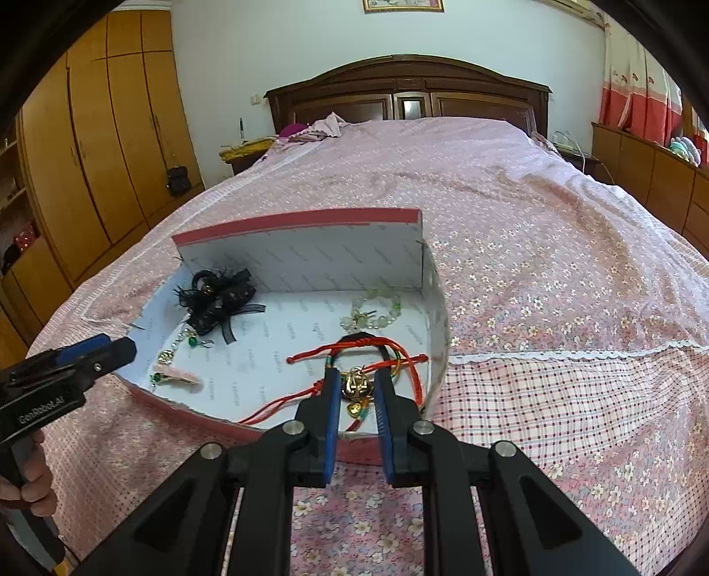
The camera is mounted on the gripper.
Prompt: the depth at the small gold ornament near (357, 383)?
Response: 176 millimetres

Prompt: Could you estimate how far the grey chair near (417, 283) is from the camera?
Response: The camera can't see the grey chair from here.

Prompt: Let me know the depth of the surface at (504, 420).
Response: 143 millimetres

Prompt: Is there a dark wooden headboard in this image? Write 1 for yes and 0 for no.
Response: 1

